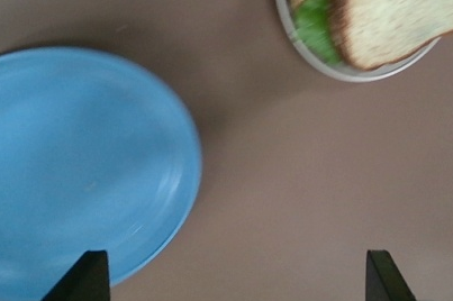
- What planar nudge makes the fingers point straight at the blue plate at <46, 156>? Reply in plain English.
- To line the gripper up with the blue plate at <46, 156>, it should move 0.149 meters to the left and 0.004 meters up.
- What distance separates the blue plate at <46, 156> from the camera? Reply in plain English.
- The photo places the blue plate at <46, 156> at a depth of 0.313 meters.
